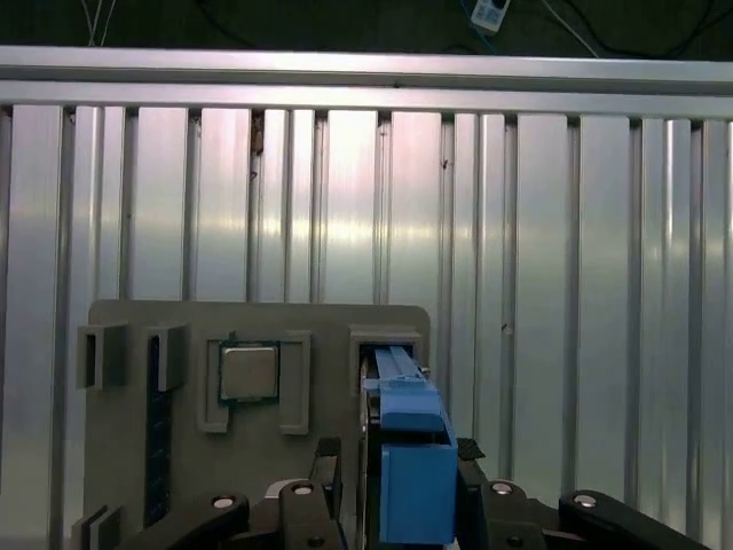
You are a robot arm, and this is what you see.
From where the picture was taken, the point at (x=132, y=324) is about 0.274 metres away.
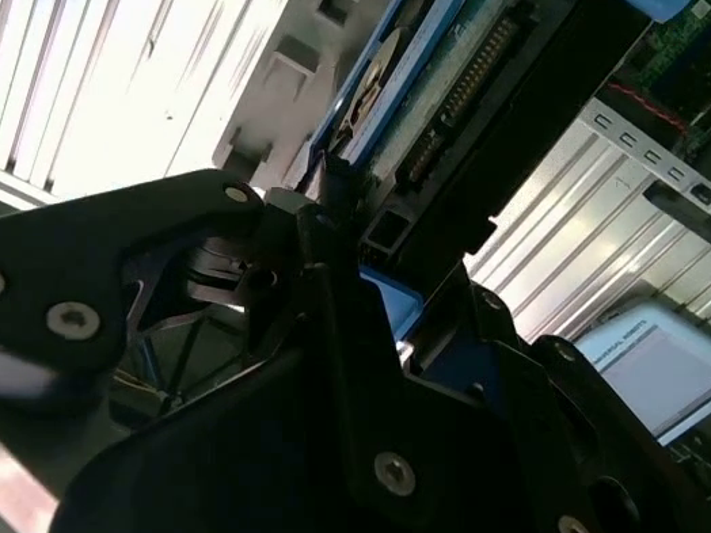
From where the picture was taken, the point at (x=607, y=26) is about 0.101 metres away.
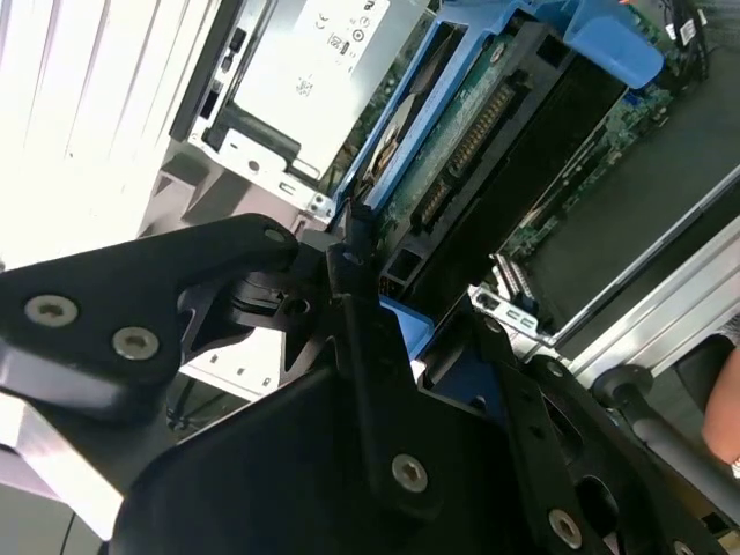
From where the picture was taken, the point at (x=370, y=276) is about 0.117 metres away.
